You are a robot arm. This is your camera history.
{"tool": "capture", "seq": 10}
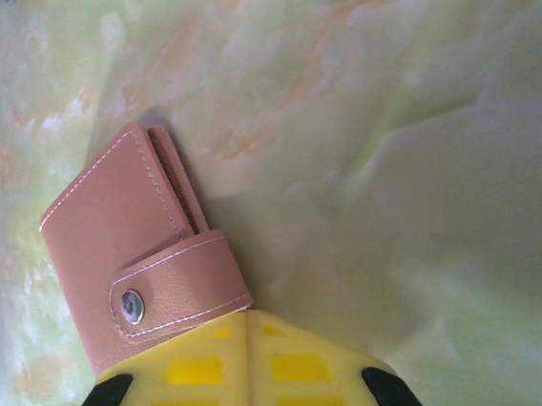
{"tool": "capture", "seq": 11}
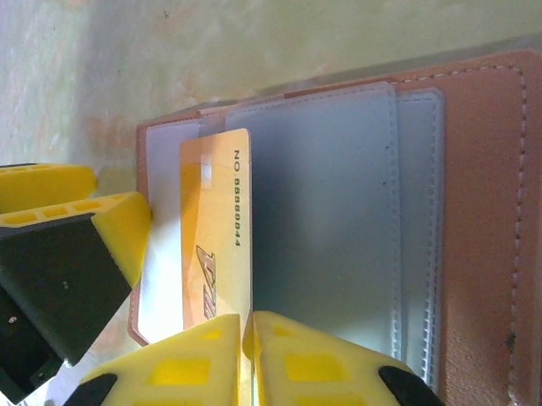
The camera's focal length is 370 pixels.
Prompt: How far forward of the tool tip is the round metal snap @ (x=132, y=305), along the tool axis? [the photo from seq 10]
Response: Something like 1.6 centimeters.

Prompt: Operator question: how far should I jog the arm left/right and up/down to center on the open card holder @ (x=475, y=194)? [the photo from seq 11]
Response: 4.6 centimeters to the right and 3.9 centimeters up in the end effector's frame.

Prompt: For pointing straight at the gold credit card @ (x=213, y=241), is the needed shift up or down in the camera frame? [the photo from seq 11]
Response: In the picture, up.

